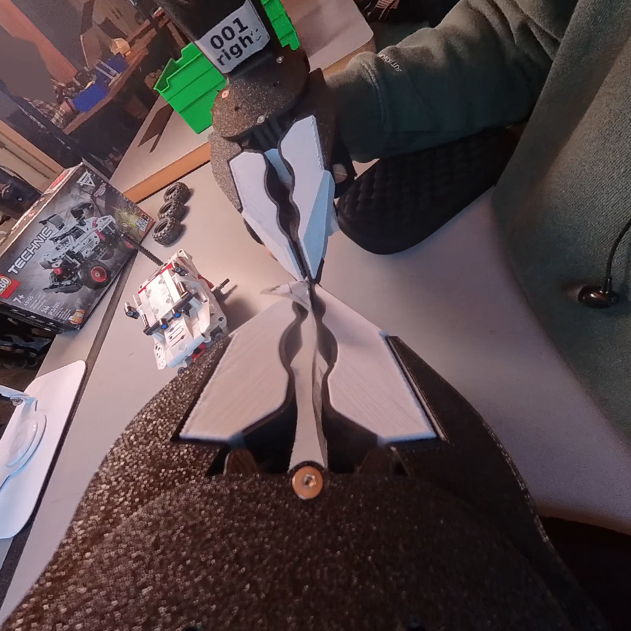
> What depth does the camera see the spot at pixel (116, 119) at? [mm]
About 2685 mm.
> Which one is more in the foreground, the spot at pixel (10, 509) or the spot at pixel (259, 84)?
The spot at pixel (259, 84), it seems.
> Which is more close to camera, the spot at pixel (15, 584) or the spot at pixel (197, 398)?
The spot at pixel (197, 398), by the look of it.
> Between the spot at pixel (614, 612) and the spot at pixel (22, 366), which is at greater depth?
Probably the spot at pixel (22, 366).
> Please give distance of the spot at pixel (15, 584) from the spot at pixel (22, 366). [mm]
The distance is about 1823 mm.
